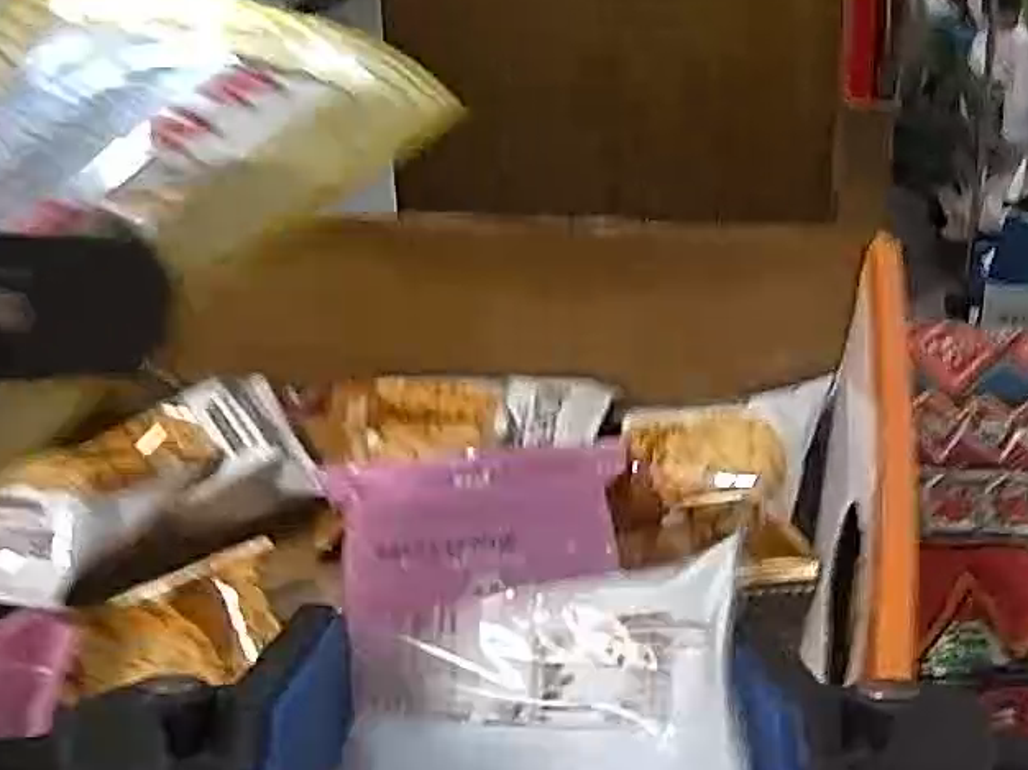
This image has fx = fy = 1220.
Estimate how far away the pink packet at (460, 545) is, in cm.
26.9
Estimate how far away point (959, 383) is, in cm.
36.1
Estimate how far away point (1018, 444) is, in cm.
33.3
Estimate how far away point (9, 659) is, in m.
0.230
